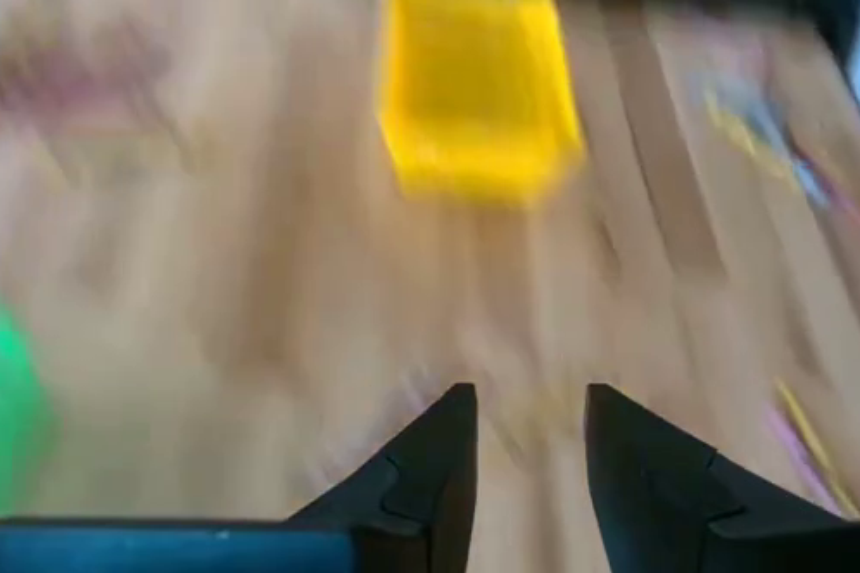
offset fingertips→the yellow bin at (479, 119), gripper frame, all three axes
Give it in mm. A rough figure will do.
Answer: left: 16 mm, up: 51 mm, forward: 312 mm
